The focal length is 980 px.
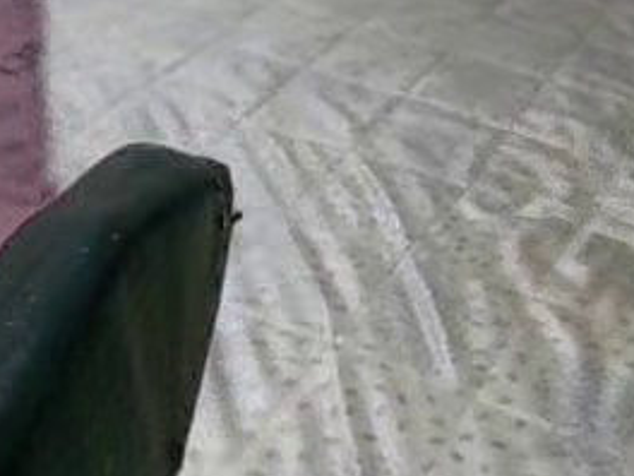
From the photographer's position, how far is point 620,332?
61.3 centimetres

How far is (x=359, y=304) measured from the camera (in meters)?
0.631

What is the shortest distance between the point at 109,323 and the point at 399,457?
487 mm

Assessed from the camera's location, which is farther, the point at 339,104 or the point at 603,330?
the point at 339,104

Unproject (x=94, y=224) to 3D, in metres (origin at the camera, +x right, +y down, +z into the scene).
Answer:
(-0.017, -0.001, 0.079)

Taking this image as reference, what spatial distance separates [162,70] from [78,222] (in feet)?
2.546

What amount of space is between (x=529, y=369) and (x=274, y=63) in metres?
0.381

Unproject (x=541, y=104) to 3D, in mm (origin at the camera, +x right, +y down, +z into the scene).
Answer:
(193, -114, 815)

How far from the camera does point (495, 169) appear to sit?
2.433 ft

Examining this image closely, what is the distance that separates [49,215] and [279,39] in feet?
2.686

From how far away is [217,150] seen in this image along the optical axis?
2.468ft

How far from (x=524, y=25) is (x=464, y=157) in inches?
9.30

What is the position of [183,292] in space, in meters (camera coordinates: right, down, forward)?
(-0.012, 0.005, 0.092)

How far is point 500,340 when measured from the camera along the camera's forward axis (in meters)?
0.608

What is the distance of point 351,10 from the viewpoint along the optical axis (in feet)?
3.053

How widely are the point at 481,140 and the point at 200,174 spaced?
0.697m

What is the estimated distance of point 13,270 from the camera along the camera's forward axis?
0.074 metres

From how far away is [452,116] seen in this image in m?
0.794

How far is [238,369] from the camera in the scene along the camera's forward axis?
0.593 metres
